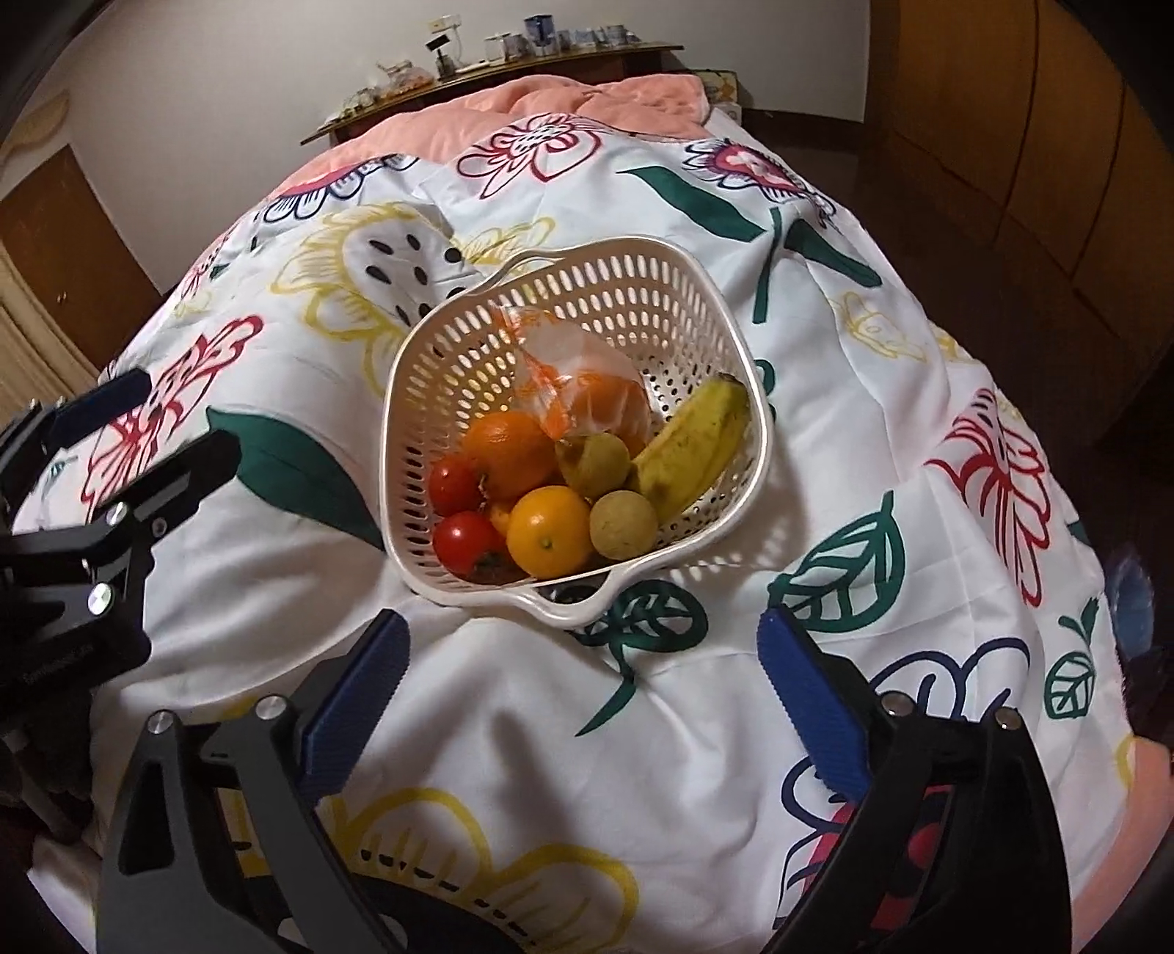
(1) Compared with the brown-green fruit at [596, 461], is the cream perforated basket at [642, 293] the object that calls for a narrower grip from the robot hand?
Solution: no
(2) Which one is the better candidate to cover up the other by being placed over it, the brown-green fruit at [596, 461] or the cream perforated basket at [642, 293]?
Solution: the cream perforated basket
